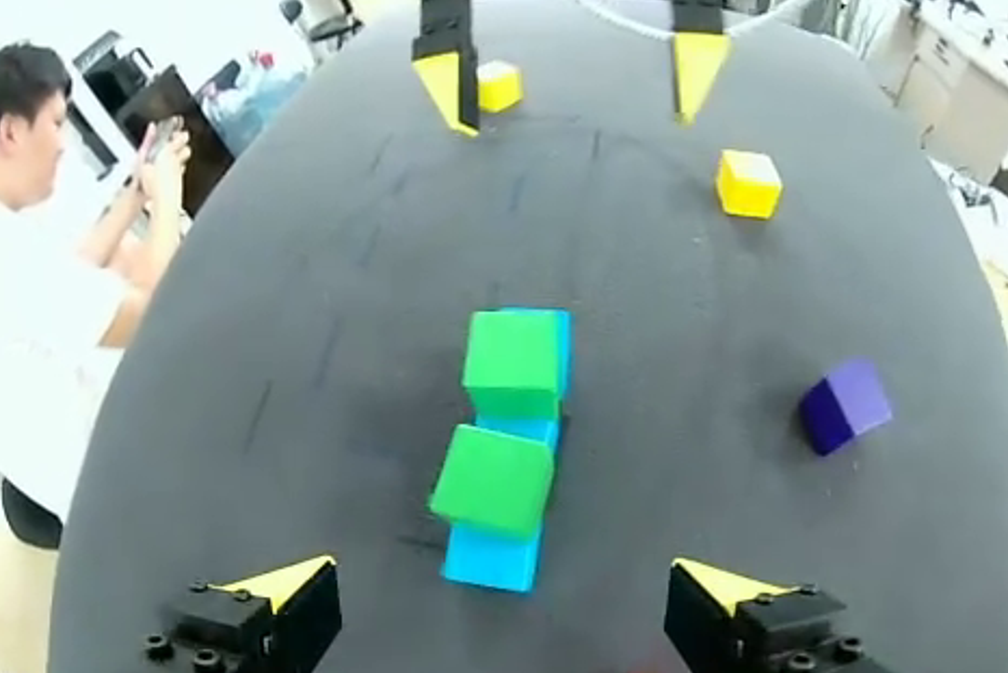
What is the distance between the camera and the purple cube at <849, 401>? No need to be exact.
15 centimeters
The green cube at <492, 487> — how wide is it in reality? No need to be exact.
3 centimeters
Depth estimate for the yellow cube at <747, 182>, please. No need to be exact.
21 centimeters
